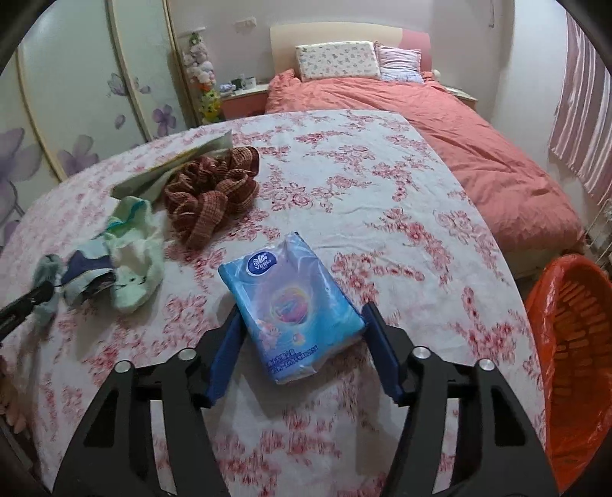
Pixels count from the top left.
### Quick one: is the brown checked cloth at pixel x=234, y=187 farther from the lens than the blue tissue pack, or closer?
farther

### Would a 1.9 centimetres gap between the fingers be wide enough for the blue tissue pack?
no

### Ignoring horizontal offset, is the blue tissue pack down or up from the brown checked cloth at pixel x=234, y=187 in the frame?
down

